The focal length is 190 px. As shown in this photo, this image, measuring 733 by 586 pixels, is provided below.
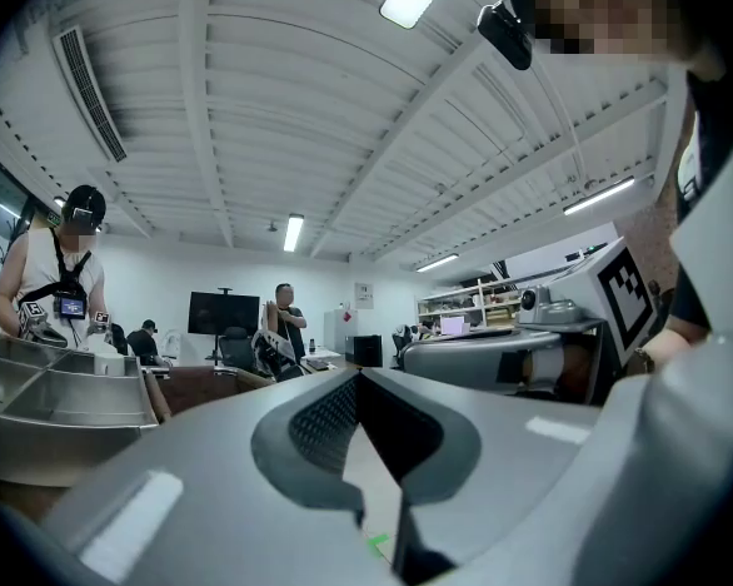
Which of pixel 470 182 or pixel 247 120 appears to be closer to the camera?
pixel 247 120

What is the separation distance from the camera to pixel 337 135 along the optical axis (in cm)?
174.9

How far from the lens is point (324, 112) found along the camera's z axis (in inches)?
56.53

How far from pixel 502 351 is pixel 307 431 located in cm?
11.3

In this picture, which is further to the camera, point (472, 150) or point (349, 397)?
point (472, 150)

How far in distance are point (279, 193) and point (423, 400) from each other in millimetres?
3184

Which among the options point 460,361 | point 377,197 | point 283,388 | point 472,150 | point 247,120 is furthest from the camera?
point 377,197

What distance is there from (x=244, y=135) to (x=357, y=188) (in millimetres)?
1610

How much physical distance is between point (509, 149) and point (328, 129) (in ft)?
8.020

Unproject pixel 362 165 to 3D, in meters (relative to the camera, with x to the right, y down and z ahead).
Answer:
(-0.048, -1.717, 2.226)

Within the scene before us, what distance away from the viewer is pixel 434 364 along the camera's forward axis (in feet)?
0.386

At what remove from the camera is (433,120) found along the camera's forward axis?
5.124 feet

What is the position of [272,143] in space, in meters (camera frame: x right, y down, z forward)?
(-1.118, -1.753, 1.680)

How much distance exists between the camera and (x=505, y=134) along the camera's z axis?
160.2 centimetres

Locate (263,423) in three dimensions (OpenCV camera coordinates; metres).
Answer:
(-0.035, 0.047, 0.055)

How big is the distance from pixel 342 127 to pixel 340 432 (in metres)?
2.484

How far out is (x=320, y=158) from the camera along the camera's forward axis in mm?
2032

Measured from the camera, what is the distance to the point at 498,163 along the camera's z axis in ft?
6.859

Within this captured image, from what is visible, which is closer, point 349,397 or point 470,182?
point 349,397

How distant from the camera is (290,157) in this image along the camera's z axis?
1929 mm

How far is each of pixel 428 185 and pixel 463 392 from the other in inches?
125.50

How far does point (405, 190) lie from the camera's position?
2700 millimetres

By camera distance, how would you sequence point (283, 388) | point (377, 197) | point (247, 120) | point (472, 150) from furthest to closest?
1. point (377, 197)
2. point (472, 150)
3. point (247, 120)
4. point (283, 388)
